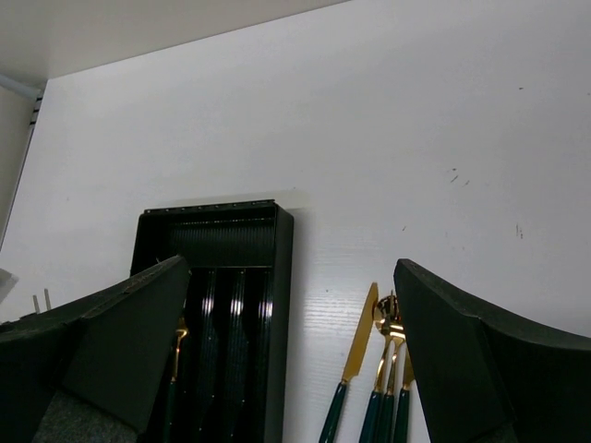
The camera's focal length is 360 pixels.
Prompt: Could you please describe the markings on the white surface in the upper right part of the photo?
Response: There are a few small, dark scuff-like marks scattered on it.

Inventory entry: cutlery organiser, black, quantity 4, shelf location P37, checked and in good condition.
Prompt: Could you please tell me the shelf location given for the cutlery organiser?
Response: P37

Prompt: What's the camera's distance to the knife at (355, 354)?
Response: 40.2 cm

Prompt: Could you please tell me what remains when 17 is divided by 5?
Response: A remainder of 2

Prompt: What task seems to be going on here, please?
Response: Sorting cutlery into a tray

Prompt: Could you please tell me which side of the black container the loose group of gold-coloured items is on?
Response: To its right

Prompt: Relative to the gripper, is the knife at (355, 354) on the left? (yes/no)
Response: no

